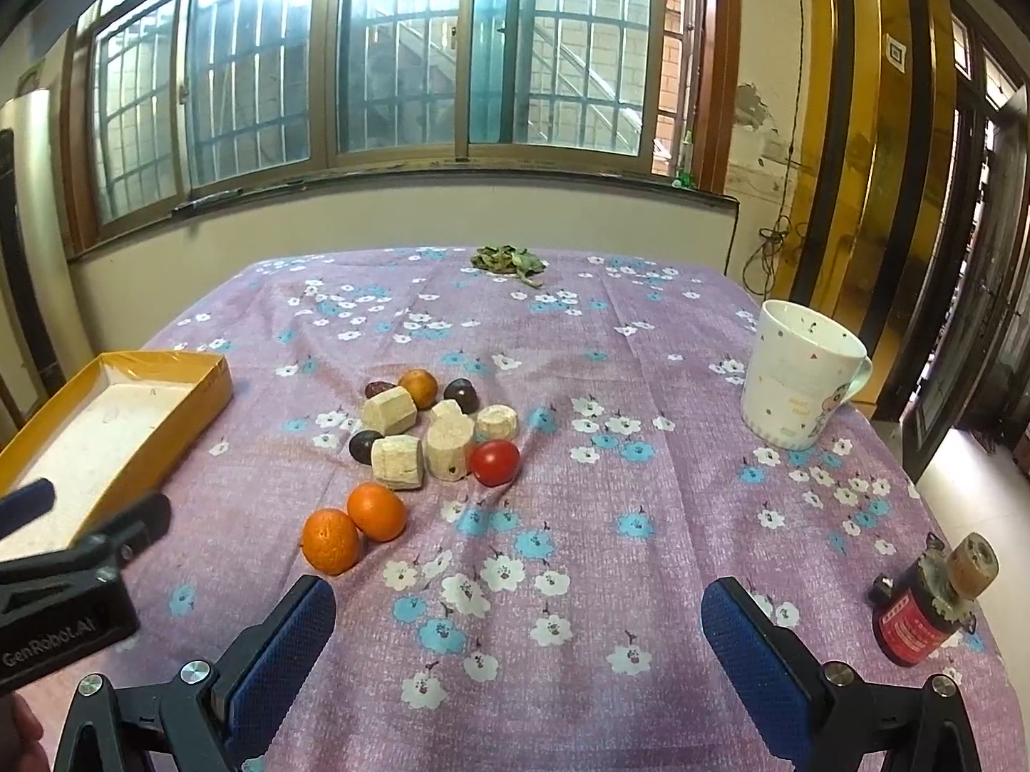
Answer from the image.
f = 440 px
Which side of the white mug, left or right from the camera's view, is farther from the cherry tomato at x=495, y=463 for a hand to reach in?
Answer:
right
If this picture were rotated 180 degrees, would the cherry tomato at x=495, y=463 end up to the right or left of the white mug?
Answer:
right
